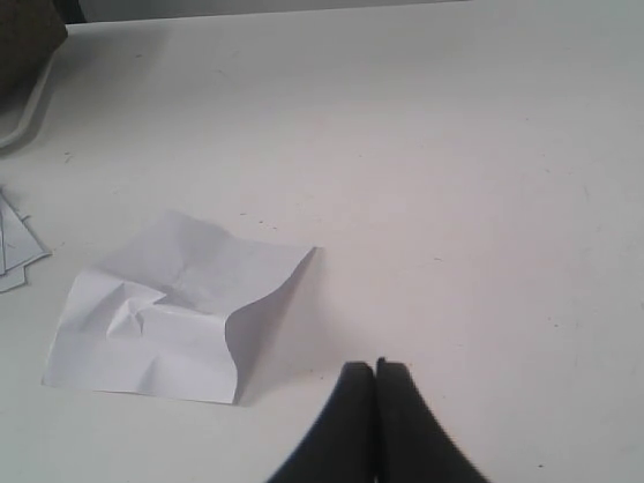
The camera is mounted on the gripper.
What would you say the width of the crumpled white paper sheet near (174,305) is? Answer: 109 mm.
